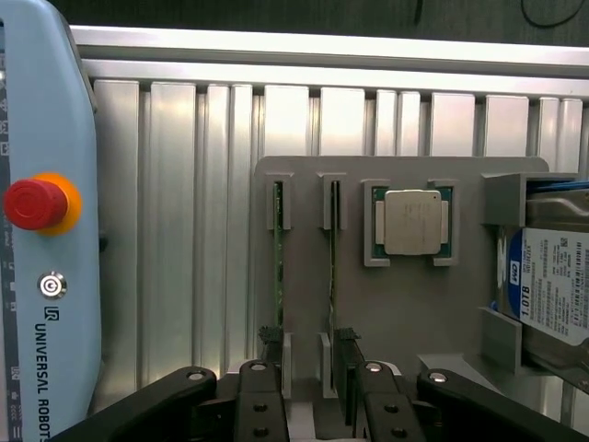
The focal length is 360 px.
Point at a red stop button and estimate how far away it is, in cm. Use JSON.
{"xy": [35, 203], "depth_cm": 19.7}
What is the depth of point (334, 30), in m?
1.096
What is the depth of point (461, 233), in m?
0.255
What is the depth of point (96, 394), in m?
0.260
